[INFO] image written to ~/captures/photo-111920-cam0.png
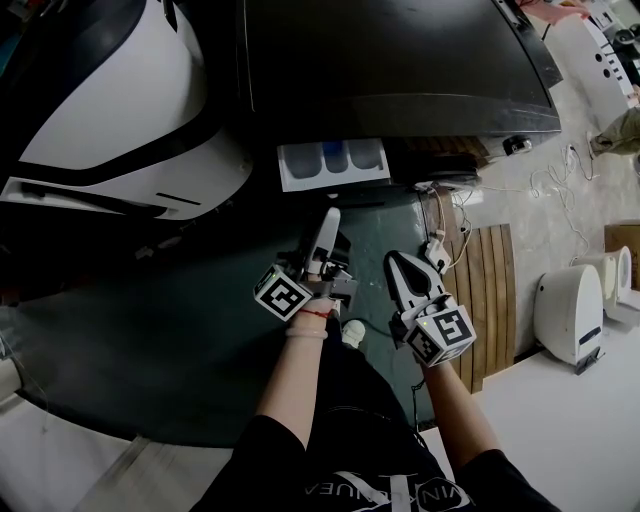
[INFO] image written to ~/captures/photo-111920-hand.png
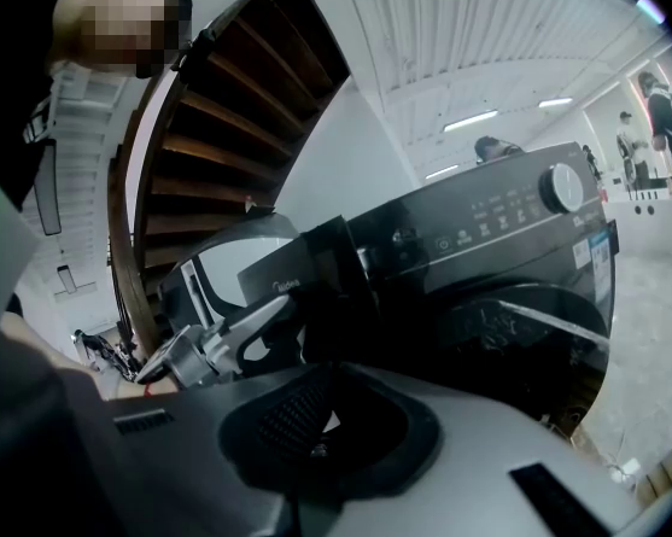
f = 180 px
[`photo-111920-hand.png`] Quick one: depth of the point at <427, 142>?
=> ~3.13 m
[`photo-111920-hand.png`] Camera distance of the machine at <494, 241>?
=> ~0.18 m
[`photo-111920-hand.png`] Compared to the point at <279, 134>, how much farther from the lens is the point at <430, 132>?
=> ~1.52 m
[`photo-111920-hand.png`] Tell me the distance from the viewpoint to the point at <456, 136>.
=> ~2.83 m
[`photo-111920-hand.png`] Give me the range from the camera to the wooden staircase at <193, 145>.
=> ~0.88 m
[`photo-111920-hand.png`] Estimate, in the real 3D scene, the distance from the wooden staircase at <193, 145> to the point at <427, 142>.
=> ~4.05 m
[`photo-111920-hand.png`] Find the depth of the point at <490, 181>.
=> ~0.17 m
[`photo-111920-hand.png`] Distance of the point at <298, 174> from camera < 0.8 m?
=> No
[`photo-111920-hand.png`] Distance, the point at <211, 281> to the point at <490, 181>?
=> ~0.72 m
